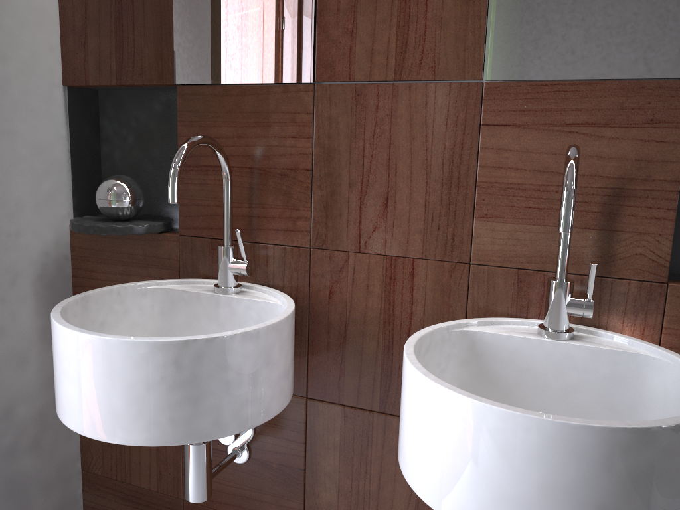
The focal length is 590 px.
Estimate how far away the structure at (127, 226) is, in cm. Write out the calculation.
Endpoints: (70, 225), (172, 225)
Physical size: about 23.3 cm
Apparent size = 172 - 70 = 102 px
Distance from the camera = focal length * physical size / apparent size = 590 * 23.3 / 102 = 134.8 cm
